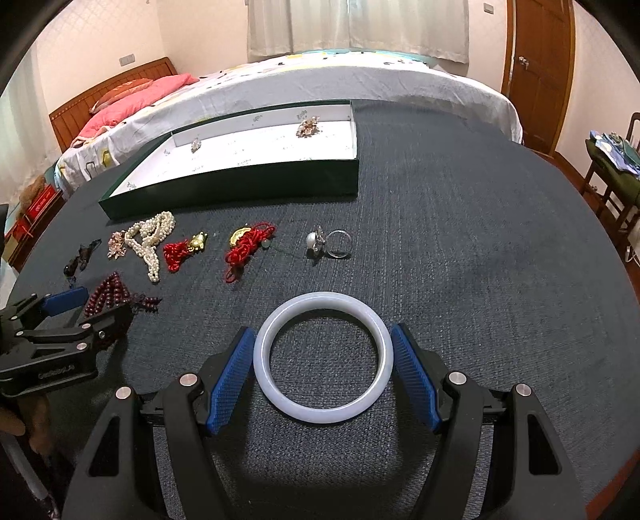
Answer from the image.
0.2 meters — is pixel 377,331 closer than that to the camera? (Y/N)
Y.
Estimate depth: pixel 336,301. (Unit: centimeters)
13.1 centimeters.
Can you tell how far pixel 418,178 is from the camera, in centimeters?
22.1 centimeters.
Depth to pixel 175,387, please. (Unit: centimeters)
6.6 centimeters.
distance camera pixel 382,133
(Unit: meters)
0.304 meters.
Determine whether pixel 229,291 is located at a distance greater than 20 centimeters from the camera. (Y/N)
N.
